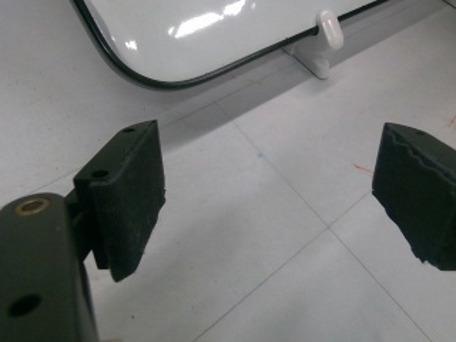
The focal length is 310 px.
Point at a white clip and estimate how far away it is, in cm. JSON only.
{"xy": [312, 50], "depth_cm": 18.7}
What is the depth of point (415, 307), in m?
0.13
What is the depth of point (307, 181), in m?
0.16
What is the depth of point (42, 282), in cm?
5.3
